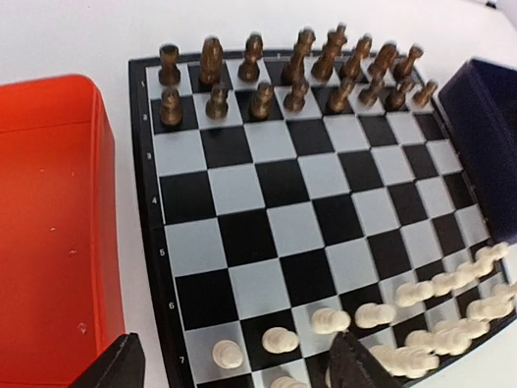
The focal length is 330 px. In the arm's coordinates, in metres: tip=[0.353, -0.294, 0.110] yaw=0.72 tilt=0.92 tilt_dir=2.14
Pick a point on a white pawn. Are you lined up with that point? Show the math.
White pawn: at (327, 321)
Where the gripper would land, going straight down: (206, 345)
Gap right in the picture ≈ 0.064 m
Gap up in the picture ≈ 0.012 m
Picture right, in the arm's axes = (cos(yaw), sin(yaw)) = (cos(0.72), sin(0.72)) = (0.752, 0.659)
Picture up, in the arm's axes = (-sin(yaw), cos(yaw)) = (-0.659, 0.752)
Move = gap right * picture right + gap up * picture up = 0.064 * (0.752, 0.659) + 0.012 * (-0.659, 0.752) = (0.040, 0.051) m
Target = tip + move = (0.353, -0.294) + (0.040, 0.051) = (0.393, -0.243) m
Distance to move = sqrt(0.040^2 + 0.051^2) = 0.065 m
Lined up (within 0.02 m)? 0.065 >= 0.02, so no
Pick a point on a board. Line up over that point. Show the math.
Board: at (279, 218)
Where the gripper would land, going straight down: (206, 345)
Gap right in the picture ≈ 0.044 m
Gap up in the picture ≈ 0.078 m
Picture right, in the arm's axes = (cos(yaw), sin(yaw)) = (cos(0.72), sin(0.72)) = (0.752, 0.659)
Picture up, in the arm's axes = (-sin(yaw), cos(yaw)) = (-0.659, 0.752)
Move = gap right * picture right + gap up * picture up = 0.044 * (0.752, 0.659) + 0.078 * (-0.659, 0.752) = (-0.018, 0.088) m
Target = tip + move = (0.353, -0.294) + (-0.018, 0.088) = (0.335, -0.206) m
Distance to move = sqrt((-0.018)^2 + 0.088^2) = 0.090 m
Already lined up (within 0.02 m)? 0.090 >= 0.02, so no
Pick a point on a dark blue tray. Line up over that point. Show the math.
Dark blue tray: at (514, 179)
Where the gripper would land, going straight down: (206, 345)
Gap right in the picture ≈ 0.251 m
Gap up in the picture ≈ 0.104 m
Picture right, in the arm's axes = (cos(yaw), sin(yaw)) = (cos(0.72), sin(0.72)) = (0.752, 0.659)
Picture up, in the arm's axes = (-sin(yaw), cos(yaw)) = (-0.659, 0.752)
Move = gap right * picture right + gap up * picture up = 0.251 * (0.752, 0.659) + 0.104 * (-0.659, 0.752) = (0.120, 0.244) m
Target = tip + move = (0.353, -0.294) + (0.120, 0.244) = (0.473, -0.050) m
Distance to move = sqrt(0.120^2 + 0.244^2) = 0.272 m
Already lined up (within 0.02 m)? 0.272 >= 0.02, so no
